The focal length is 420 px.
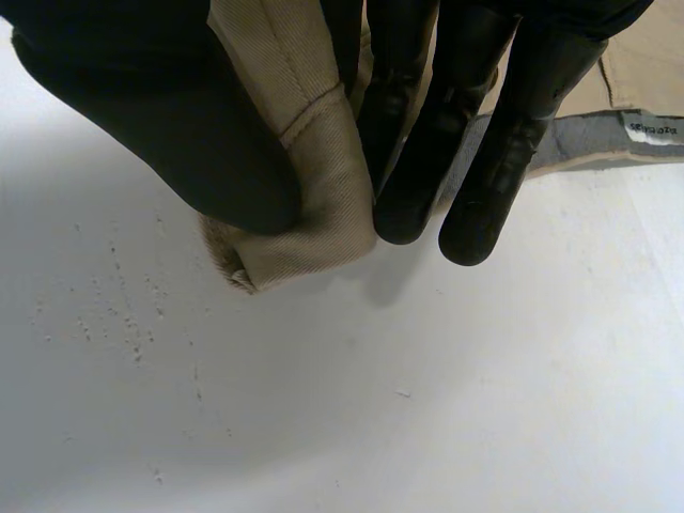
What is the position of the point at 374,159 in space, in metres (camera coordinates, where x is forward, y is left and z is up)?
(0.138, -0.012, 0.030)

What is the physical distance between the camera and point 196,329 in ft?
0.391

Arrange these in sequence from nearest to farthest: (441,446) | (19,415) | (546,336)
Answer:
(19,415), (441,446), (546,336)

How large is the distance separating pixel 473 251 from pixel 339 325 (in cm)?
4.8

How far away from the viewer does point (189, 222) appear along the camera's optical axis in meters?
0.125

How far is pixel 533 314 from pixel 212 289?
0.128 m

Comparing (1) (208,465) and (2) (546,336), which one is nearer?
(1) (208,465)

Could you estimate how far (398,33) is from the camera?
0.125 meters

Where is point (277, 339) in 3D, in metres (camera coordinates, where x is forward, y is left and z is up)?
(0.127, 0.018, -0.026)

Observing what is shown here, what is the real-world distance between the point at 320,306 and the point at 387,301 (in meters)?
0.025

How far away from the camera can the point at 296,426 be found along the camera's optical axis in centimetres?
12.3

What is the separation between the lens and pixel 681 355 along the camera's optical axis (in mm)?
208

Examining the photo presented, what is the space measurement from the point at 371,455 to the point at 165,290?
0.080m

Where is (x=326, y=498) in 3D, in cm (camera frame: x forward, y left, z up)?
(12.1, 0.3, -7.1)

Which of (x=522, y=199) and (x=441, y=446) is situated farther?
(x=522, y=199)

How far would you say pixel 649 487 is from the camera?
0.583ft

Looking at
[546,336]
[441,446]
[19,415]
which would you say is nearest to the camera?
[19,415]

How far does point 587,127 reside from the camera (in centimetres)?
21.1

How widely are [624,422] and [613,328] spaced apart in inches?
1.59

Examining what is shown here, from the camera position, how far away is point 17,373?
0.338ft

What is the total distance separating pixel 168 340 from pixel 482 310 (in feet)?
0.365

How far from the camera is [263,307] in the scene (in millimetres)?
127

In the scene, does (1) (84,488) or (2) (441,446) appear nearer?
(1) (84,488)
